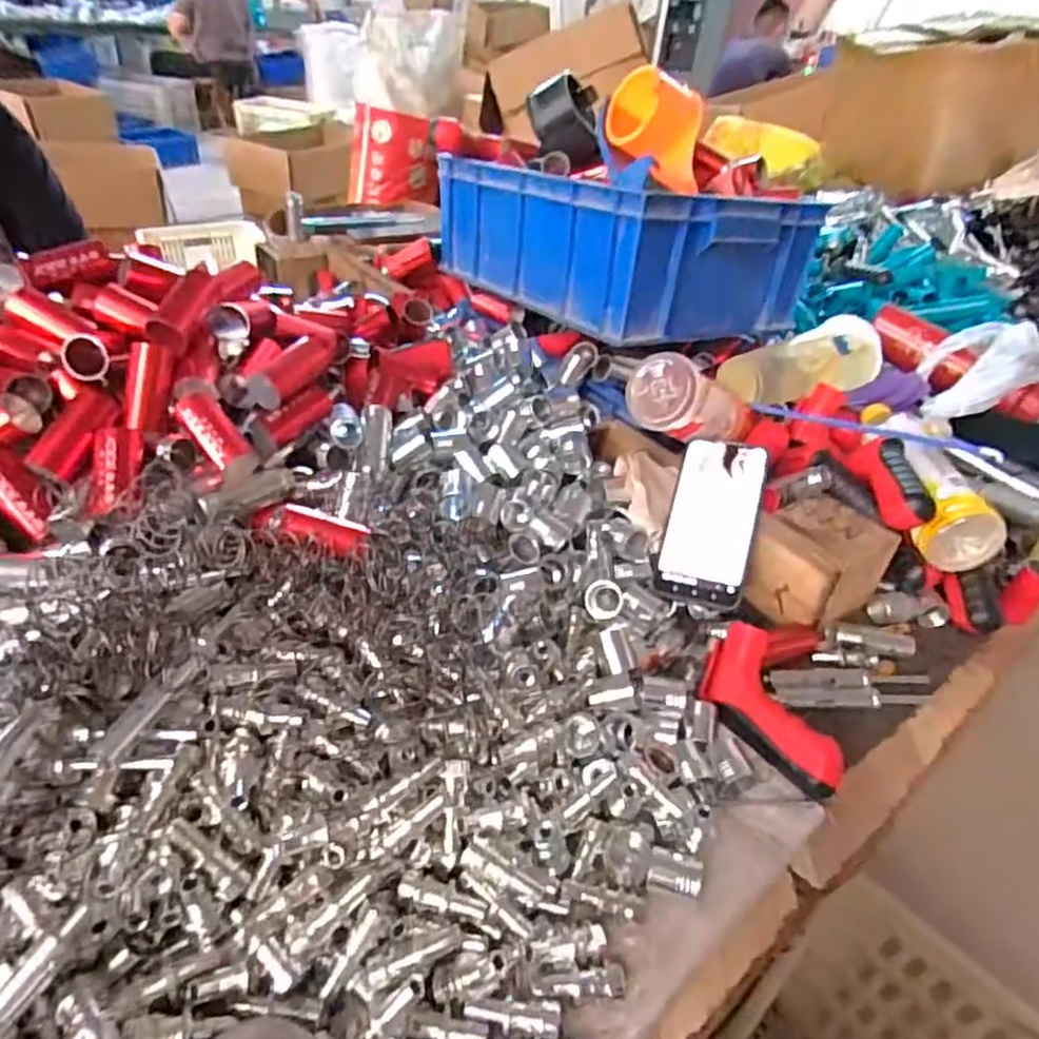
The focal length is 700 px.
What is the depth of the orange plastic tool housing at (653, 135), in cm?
70.0
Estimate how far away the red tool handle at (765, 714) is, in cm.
53.1
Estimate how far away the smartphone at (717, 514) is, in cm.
61.6
